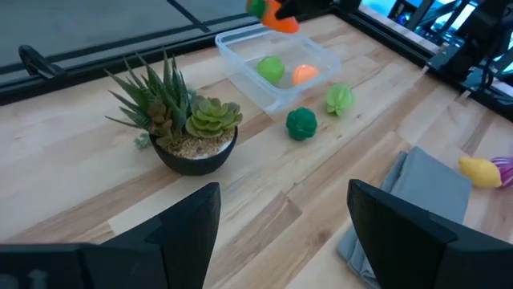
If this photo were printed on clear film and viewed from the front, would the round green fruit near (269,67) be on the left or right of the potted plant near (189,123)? right
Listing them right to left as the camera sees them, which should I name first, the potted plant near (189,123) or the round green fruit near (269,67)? the round green fruit
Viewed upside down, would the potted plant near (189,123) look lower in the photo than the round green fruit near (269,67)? no
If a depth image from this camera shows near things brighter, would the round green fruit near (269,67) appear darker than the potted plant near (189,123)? yes
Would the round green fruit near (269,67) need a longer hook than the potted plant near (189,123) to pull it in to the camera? yes
